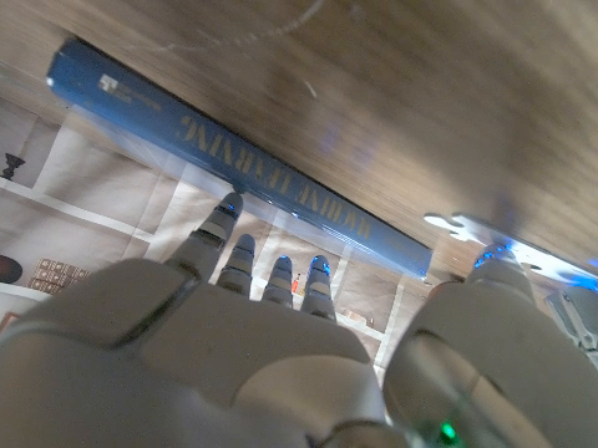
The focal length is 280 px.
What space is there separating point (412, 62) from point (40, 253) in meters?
0.71

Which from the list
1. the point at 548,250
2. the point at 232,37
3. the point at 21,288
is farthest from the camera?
the point at 21,288

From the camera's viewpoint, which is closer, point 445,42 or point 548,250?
point 445,42

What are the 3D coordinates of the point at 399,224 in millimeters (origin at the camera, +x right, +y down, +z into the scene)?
(66, 0, 179)

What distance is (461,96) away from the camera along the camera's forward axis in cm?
6.3

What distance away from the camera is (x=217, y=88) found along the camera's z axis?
0.379 ft

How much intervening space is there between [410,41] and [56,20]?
14.6cm

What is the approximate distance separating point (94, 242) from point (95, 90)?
1.770ft

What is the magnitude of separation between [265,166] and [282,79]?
7.1cm

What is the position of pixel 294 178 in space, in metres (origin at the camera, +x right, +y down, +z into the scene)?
(-0.002, -0.024, 0.164)

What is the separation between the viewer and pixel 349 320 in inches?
25.39

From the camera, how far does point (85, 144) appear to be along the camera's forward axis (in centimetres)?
56.9

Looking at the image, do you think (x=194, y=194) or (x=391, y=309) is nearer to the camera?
(x=194, y=194)

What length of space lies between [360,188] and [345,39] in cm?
9.1

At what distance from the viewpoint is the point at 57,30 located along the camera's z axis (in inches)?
5.26

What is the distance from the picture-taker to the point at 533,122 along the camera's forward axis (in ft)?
0.20

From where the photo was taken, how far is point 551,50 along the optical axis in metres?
0.04

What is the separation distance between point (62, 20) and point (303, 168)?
116 mm

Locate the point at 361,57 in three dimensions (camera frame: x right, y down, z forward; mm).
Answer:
(15, -36, 66)

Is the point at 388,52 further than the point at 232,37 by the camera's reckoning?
No

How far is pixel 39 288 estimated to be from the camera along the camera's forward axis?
0.55 metres

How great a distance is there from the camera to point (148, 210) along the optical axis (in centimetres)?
58.6

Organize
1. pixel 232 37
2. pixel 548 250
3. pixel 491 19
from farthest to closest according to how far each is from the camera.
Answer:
pixel 548 250 → pixel 232 37 → pixel 491 19
